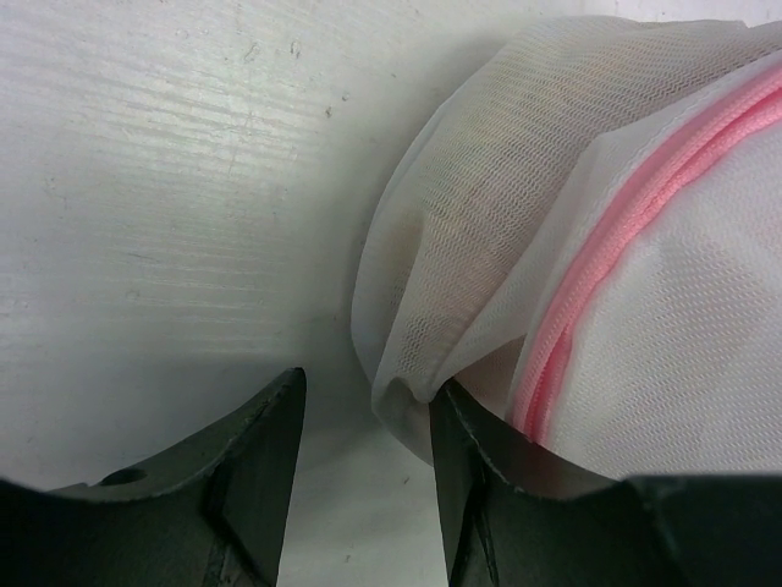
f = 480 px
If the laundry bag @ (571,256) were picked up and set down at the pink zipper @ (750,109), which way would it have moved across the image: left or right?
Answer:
right
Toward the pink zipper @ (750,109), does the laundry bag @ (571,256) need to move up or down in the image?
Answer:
up
